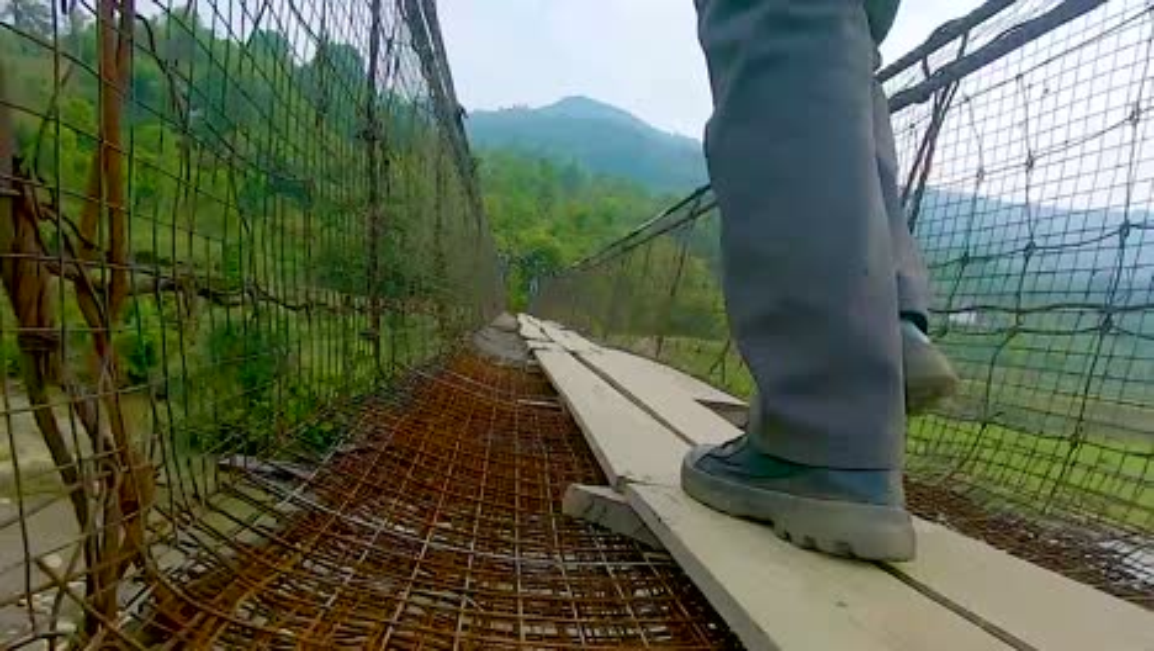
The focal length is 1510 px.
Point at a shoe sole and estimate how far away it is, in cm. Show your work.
Position in the image: (810, 516)
Edge pixels: (681, 482), (916, 546)
Apparent span = sqrt((916 - 681)^2 + (546 - 482)^2) = 244 px
Actual span ≈ 26.8 cm
Distance from the camera = focal length * actual span / apparent span = 1510 * 26.8 / 244 = 165.9 cm
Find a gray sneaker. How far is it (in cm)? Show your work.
Position in the image: (805, 501)
Edge pixels: (681, 464), (913, 533)
Apparent span = sqrt((913 - 681)^2 + (533 - 464)^2) = 242 px
Actual span ≈ 27.2 cm
Distance from the camera = focal length * actual span / apparent span = 1510 * 27.2 / 242 = 169.7 cm
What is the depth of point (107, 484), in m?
1.487
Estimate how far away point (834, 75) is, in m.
1.765
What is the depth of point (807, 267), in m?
1.740
